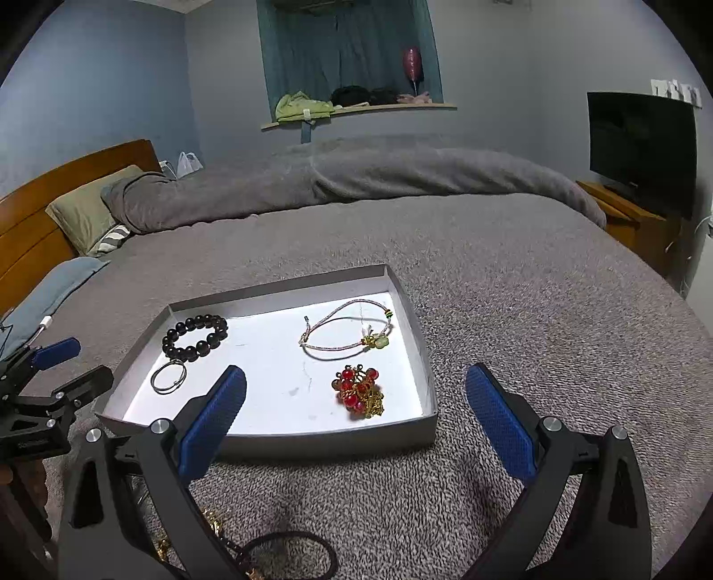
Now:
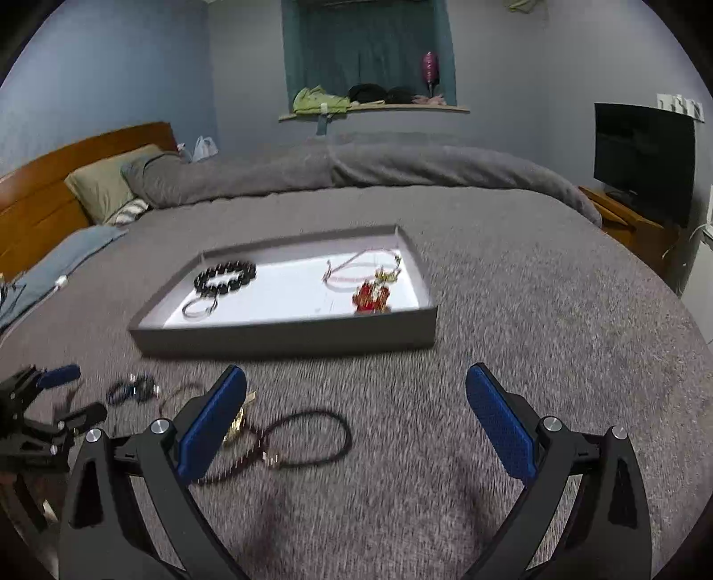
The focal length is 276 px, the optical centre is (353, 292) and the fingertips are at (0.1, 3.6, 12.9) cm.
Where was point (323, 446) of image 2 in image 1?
[307, 566]
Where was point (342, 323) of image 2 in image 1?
[324, 437]
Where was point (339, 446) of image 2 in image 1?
[324, 567]
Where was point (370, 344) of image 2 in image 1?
[356, 451]
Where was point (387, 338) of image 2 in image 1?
[377, 445]
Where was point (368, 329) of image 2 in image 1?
[355, 439]
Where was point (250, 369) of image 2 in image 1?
[222, 474]
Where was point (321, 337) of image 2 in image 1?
[295, 449]
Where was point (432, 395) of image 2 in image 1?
[429, 515]
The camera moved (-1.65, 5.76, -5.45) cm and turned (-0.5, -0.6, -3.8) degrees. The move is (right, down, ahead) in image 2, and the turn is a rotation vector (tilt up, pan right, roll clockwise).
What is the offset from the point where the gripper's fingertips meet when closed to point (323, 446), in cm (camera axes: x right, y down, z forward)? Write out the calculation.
Same point in image 1: (307, 566)
Lens distortion: too large to triangulate
Depth by eye: about 15.0 cm
Right of the camera: about -1.8 cm
Down from the camera: about 9.4 cm
From the fingertips = (right, down, depth) - fingertips = (-1.8, 9.4, 15.0) - (0.1, 3.6, 12.9) = (-1.9, 5.8, 2.1) cm
Between the fingers? no
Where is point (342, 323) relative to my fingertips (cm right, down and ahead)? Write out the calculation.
Same point in image 1: (324, 437)
Lens distortion: too large to triangulate
Depth by eye: about 19.3 cm
Right of the camera = (x - centre x) * depth / focal length = (342 - 353) * 19.3 / 276 = -0.8 cm
Down from the camera = (y - centre y) * depth / focal length = (323 - 292) * 19.3 / 276 = 2.2 cm
From the fingertips = (right, down, depth) - fingertips = (-0.8, 2.2, 19.3) - (0.1, 3.6, 12.9) = (-0.9, -1.4, 6.4) cm
Between the fingers? no
